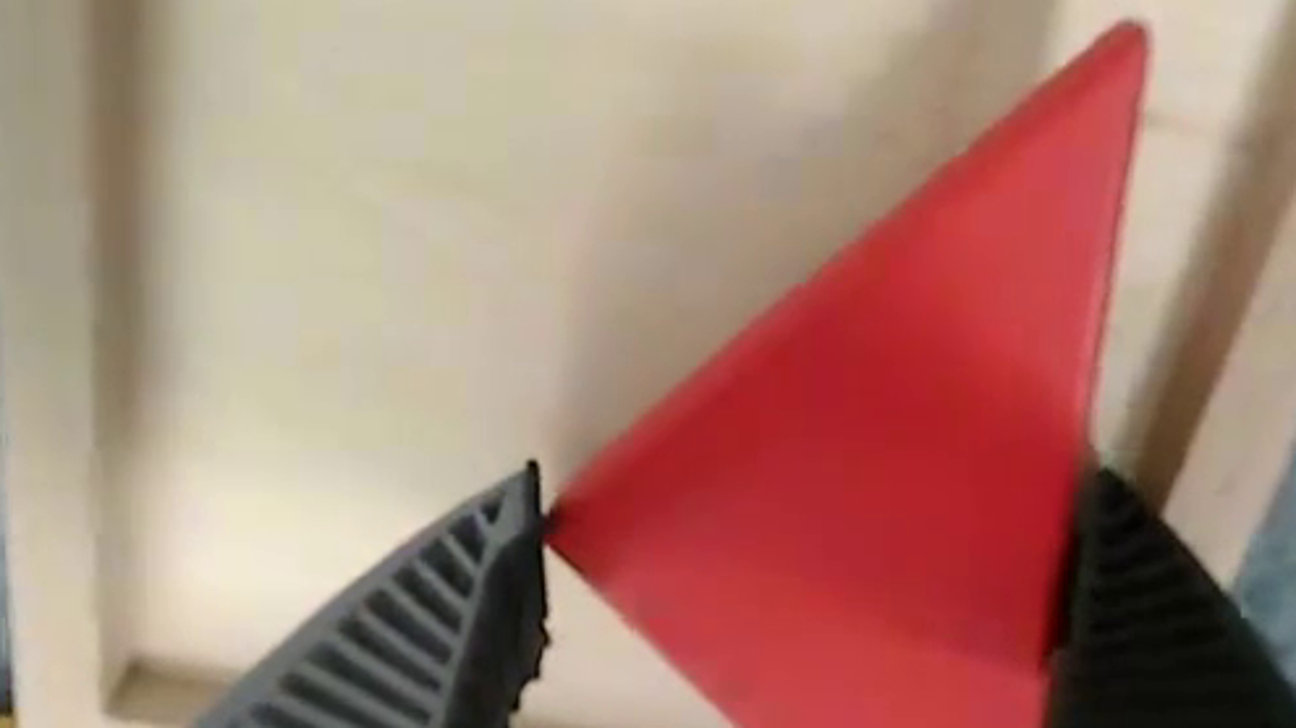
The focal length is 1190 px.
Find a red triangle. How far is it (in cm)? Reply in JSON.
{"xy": [828, 525], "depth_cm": 10.8}
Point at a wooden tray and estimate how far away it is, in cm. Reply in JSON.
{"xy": [433, 79], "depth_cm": 10.2}
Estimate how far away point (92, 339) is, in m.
0.107
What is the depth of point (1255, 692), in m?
0.087
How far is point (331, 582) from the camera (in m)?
0.124
